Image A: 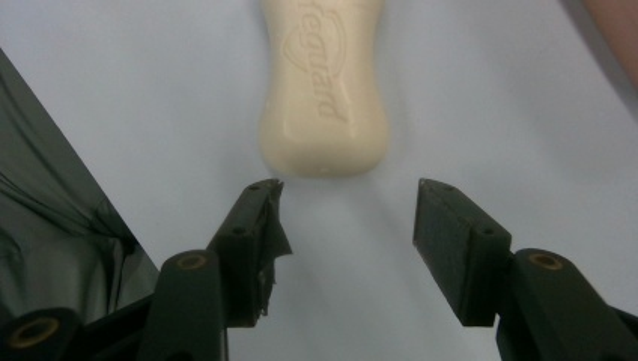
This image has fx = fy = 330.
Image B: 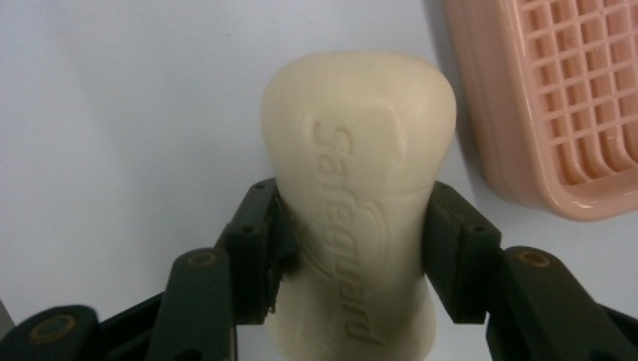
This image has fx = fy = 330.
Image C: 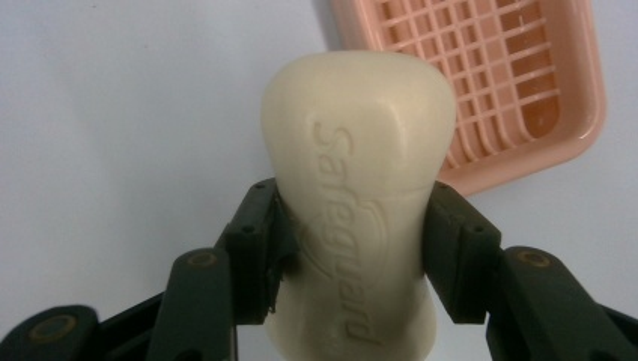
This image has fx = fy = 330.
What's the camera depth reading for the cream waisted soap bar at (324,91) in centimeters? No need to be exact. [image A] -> 12
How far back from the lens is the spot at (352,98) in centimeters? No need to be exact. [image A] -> 12
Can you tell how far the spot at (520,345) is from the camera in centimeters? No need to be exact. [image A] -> 6
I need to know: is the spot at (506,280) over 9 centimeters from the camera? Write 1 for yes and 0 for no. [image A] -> 0
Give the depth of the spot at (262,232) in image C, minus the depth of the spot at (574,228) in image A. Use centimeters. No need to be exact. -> -7
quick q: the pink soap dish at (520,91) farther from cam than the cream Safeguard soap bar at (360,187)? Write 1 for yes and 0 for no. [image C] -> 1
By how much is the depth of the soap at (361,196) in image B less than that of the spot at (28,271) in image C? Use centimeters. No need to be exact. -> 8
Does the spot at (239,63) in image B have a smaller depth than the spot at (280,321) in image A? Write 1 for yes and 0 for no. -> 1
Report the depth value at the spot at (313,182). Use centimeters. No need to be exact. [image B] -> 8
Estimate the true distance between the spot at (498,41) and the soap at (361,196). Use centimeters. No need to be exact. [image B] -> 7
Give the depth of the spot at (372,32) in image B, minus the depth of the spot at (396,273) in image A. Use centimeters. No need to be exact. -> -2
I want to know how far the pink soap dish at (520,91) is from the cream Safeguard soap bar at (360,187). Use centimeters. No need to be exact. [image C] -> 12
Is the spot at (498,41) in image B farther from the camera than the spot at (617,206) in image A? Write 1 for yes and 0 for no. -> 0
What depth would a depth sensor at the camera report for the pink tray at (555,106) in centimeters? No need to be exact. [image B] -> 13
